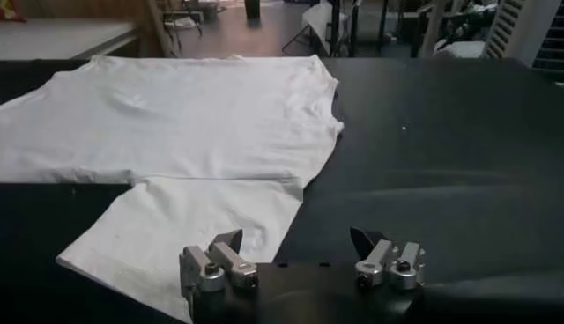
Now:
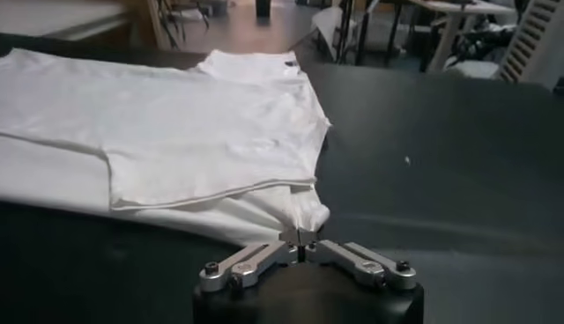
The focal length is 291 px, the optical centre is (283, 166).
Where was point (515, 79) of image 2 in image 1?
[499, 55]
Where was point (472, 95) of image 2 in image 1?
[456, 73]
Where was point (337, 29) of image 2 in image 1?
[328, 24]
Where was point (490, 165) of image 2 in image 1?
[471, 127]
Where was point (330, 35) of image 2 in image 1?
[322, 30]
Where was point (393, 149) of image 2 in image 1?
[392, 121]
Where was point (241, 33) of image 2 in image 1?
[233, 37]
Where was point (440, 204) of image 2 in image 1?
[432, 157]
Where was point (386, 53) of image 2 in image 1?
[378, 42]
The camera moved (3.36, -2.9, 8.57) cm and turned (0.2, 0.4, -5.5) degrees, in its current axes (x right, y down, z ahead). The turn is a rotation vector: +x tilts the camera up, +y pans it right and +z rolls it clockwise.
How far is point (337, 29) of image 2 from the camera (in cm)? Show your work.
Match in image 1: (328, 24)
Lens distortion: small
With the camera's turn undone = (328, 24) rotated by (-0.2, -0.4, 5.5) degrees = (339, 30)
Disparity in x = 339 − 337 = 2 px, too small to triangulate
Depth ≈ 306.5 cm
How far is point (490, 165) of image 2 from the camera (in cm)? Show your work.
Match in image 1: (471, 127)
Lens distortion: small
With the camera's turn undone = (471, 127) rotated by (-0.2, -0.4, 5.5) degrees = (471, 146)
Disparity in x = 471 − 490 = -19 px
Pixels from centre = 471 − 283 = 188 px
Depth = (focal length × move right − pixels from centre × move ahead) ÷ disparity = (291 × 3.36 − 188 × 8.57) ÷ (-19) = (977.76 − 1611.16) ÷ (-19) = -633.4 ÷ (-19) = 33.3 cm
